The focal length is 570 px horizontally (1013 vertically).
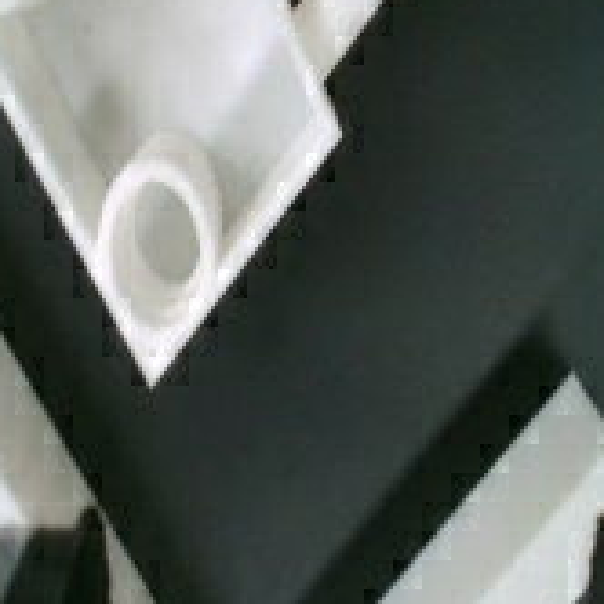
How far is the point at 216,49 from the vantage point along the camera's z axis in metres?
0.183

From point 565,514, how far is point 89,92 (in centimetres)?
17.0

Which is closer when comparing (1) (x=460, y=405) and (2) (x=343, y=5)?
(2) (x=343, y=5)

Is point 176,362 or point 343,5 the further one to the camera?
point 176,362

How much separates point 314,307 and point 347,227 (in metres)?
0.020

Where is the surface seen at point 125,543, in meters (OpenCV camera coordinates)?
(-0.065, 0.050, 0.217)

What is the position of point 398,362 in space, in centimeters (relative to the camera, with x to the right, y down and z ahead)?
(3.5, 1.2, 20.6)

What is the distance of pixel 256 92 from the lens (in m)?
0.186

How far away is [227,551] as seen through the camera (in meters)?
0.219

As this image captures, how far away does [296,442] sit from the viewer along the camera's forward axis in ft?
0.693

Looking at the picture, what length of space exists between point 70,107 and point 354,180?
93 mm

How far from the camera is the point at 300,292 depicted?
0.200 metres

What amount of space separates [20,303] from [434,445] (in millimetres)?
149

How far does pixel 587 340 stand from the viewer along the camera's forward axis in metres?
0.205

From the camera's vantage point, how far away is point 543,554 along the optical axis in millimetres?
186

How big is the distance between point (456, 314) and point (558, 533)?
51 millimetres

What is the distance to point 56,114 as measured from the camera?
6.93 inches

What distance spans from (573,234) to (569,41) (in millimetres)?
38

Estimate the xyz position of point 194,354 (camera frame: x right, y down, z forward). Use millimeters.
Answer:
(-38, 10, 204)

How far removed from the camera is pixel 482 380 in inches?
8.18

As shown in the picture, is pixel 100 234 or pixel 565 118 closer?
pixel 100 234
